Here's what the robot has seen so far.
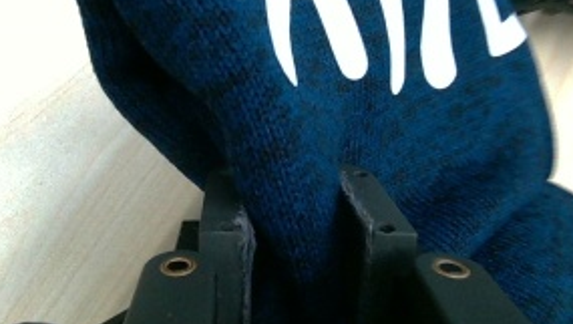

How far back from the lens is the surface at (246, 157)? 8.4 centimeters.
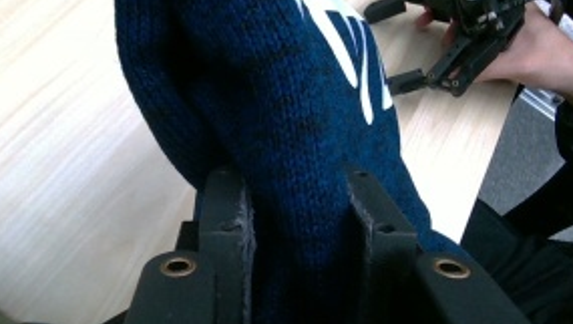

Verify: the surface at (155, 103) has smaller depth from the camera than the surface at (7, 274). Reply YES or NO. YES.
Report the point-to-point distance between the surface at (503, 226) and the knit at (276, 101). 54.0 centimeters.
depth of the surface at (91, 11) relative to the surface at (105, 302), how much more 7.9 centimeters.
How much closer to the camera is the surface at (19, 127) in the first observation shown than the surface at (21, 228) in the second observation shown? 13.1 centimeters.
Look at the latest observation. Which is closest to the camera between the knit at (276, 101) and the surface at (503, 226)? The knit at (276, 101).
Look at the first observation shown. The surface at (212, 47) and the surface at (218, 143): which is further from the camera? The surface at (218, 143).
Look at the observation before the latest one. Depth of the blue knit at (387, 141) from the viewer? 13.6 centimeters.
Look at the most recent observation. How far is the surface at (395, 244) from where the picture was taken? 7.8 centimeters.
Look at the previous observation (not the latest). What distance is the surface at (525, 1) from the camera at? 23.4 centimeters.
